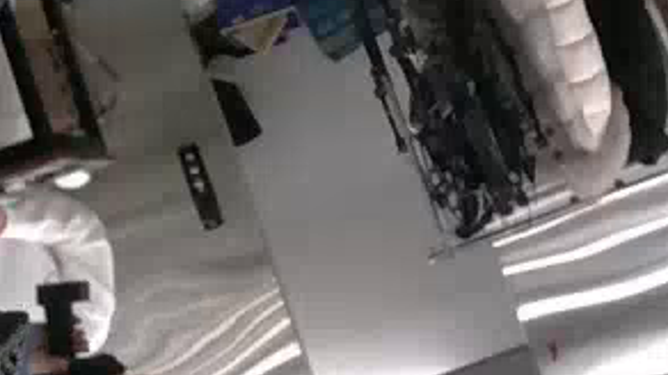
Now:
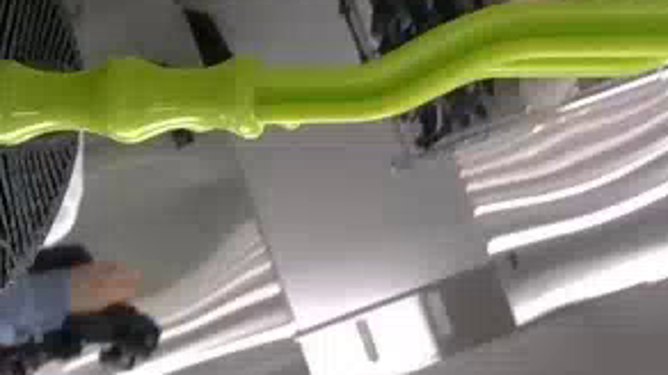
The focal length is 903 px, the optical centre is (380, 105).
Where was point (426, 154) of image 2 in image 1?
[466, 244]
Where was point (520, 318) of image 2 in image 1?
out of view
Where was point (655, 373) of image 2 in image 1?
out of view
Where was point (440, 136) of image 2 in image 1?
[480, 225]
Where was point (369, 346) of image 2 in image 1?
out of view
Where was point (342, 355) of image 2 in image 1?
out of view
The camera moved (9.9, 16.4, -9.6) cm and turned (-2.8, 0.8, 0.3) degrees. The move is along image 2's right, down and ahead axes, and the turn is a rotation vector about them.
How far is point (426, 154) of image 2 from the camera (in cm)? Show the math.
Match in image 1: (466, 244)
Lens distortion: small
Corrected for the turn = (466, 244) rotated by (2.8, -0.8, -0.3) degrees = (453, 199)
Disparity in y = 199 - 154 = 45 px
Pixels from centre = 199 - 105 = 94 px
Depth = (focal length × move down - pixels from centre × move ahead) / disparity = (903 × 16.4 - 94 × (-9.6)) / 45 = (14809.2 - (-902.4)) / 45 = 15711.6 / 45 = 349.1 cm
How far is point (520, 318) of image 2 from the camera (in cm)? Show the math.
Match in image 1: out of view, so can't triangulate
Depth by eye ≈ 394.5 cm
